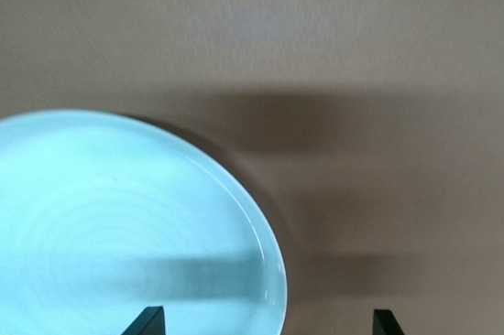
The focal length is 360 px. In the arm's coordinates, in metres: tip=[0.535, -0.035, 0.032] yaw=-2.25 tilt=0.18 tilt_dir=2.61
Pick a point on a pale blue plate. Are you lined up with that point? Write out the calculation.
Pale blue plate: pixel (123, 220)
Spot straight below the gripper: (273, 285)
Error right in the image ≈ -0.076 m
Error up in the image ≈ 0.037 m
Image right, in the arm's axes = (cos(yaw), sin(yaw)) = (cos(-2.25), sin(-2.25)) = (-0.628, -0.778)
Image up, in the arm's axes = (-sin(yaw), cos(yaw)) = (0.778, -0.628)
Move = error right × image right + error up × image up = -0.076 × (-0.628, -0.778) + 0.037 × (0.778, -0.628) = (0.077, 0.036) m
Goal = tip + move = (0.535, -0.035) + (0.077, 0.036) = (0.612, 0.001) m
Distance to move = √(0.077² + 0.036²) = 0.085 m
Lined up (within 0.02 m)? 0.085 ≥ 0.02, so no
